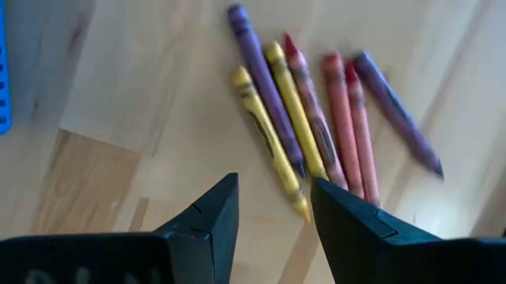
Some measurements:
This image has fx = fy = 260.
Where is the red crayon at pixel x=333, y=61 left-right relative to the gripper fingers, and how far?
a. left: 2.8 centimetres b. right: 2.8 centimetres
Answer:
b.
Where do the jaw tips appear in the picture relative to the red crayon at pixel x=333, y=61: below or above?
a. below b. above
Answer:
a.
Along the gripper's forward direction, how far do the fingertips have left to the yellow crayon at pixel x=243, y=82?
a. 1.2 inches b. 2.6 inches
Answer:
a.
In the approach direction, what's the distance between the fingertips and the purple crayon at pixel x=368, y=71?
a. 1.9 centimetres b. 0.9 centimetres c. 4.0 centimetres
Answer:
c.
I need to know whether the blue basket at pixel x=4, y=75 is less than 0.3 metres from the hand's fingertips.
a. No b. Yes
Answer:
b.
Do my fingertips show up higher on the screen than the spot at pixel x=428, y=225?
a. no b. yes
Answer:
b.
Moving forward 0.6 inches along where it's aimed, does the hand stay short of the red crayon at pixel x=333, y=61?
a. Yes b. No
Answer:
a.
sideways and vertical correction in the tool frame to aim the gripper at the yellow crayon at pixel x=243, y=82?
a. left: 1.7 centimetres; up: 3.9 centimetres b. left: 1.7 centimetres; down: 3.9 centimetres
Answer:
a.
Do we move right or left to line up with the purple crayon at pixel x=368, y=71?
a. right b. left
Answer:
a.
